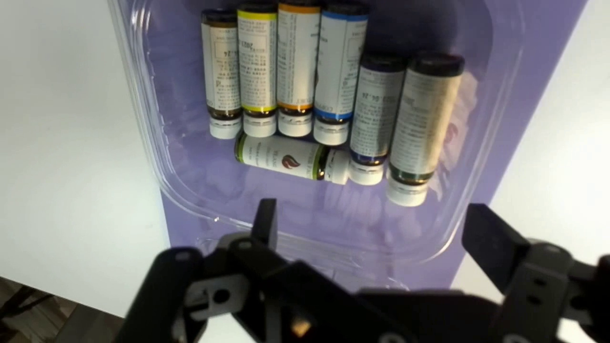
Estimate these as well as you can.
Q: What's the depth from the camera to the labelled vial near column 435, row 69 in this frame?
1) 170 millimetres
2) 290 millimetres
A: 1)
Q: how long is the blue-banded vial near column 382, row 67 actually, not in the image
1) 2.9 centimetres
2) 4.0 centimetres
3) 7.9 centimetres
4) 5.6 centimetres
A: 3)
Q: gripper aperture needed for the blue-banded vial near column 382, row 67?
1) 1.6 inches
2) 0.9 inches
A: 2)
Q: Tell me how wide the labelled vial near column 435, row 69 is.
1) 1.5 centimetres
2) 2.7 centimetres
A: 2)
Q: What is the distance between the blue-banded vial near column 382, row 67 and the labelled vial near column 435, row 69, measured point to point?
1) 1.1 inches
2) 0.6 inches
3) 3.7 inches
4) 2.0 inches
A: 1)
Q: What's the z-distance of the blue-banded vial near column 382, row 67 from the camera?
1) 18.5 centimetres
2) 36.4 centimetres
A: 1)
